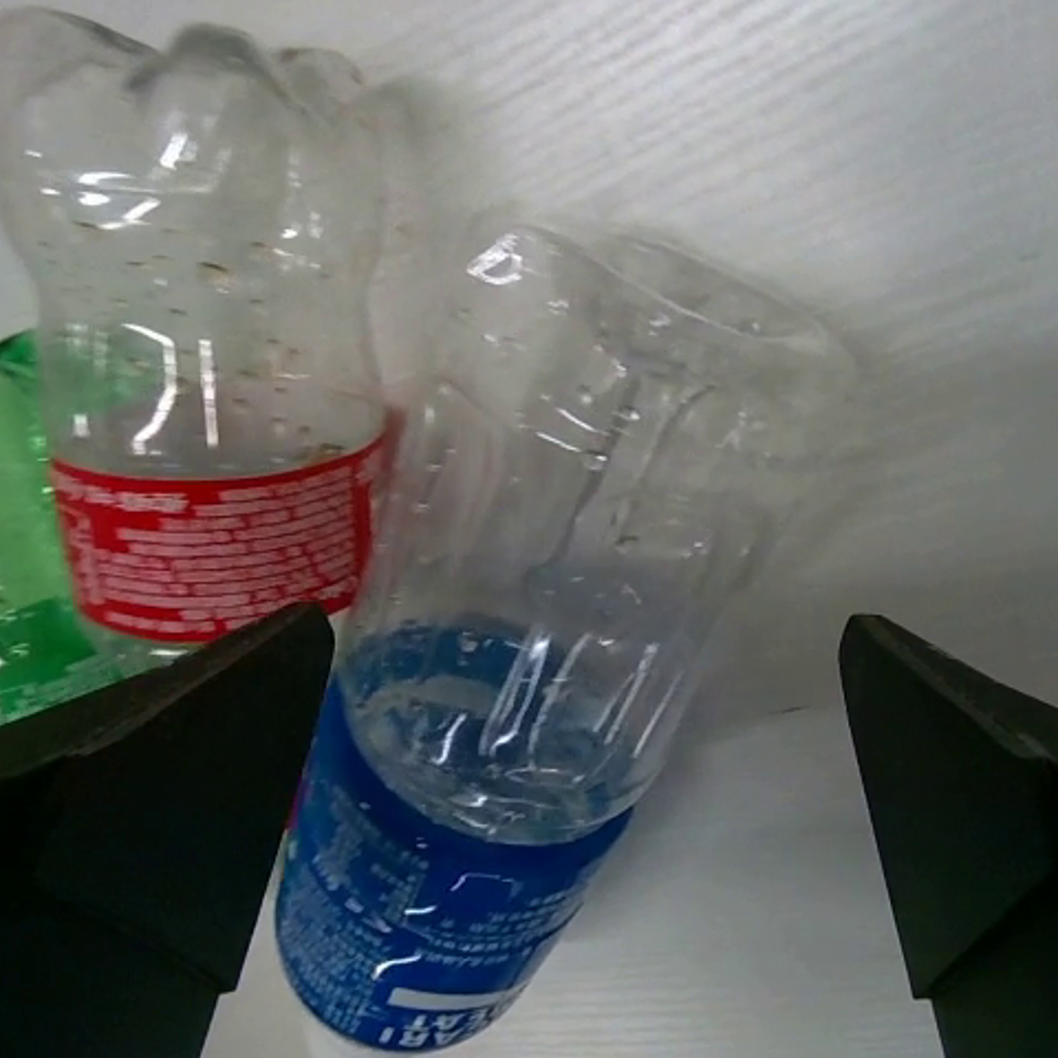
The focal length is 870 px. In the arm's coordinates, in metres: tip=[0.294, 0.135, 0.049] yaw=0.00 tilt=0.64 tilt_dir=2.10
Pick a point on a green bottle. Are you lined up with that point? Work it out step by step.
Green bottle: pixel (5, 651)
Spot straight below the gripper: (652, 564)
Offset right in the picture ≈ -0.134 m
Offset up in the picture ≈ -0.022 m
Picture right, in the arm's axes = (cos(yaw), sin(yaw)) = (cos(0.00), sin(0.00)) = (1.000, 0.000)
Picture up, in the arm's axes = (-sin(yaw), cos(yaw)) = (0.000, 1.000)
Move = offset right × picture right + offset up × picture up = -0.134 × (1.000, 0.000) + (-0.022) × (0.000, 1.000) = (-0.134, -0.022) m
New position = tip + move = (0.294, 0.135) + (-0.134, -0.022) = (0.160, 0.113) m
Length of the move = √((-0.134)² + (-0.022)²) = 0.136 m
Lined up (within 0.02 m)? 0.136 ≥ 0.02, so no
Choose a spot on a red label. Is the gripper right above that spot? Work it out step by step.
Red label: pixel (175, 560)
Spot straight below the gripper: (652, 564)
Offset right in the picture ≈ -0.067 m
Offset up in the picture ≈ 0.013 m
Picture right, in the arm's axes = (cos(yaw), sin(yaw)) = (cos(0.00), sin(0.00)) = (1.000, 0.000)
Picture up, in the arm's axes = (-sin(yaw), cos(yaw)) = (0.000, 1.000)
Move = offset right × picture right + offset up × picture up = -0.067 × (1.000, 0.000) + 0.013 × (0.000, 1.000) = (-0.067, 0.013) m
New position = tip + move = (0.294, 0.135) + (-0.067, 0.013) = (0.227, 0.148) m
Length of the move = √((-0.067)² + 0.013²) = 0.068 m
Lined up (within 0.02 m)? 0.068 ≥ 0.02, so no
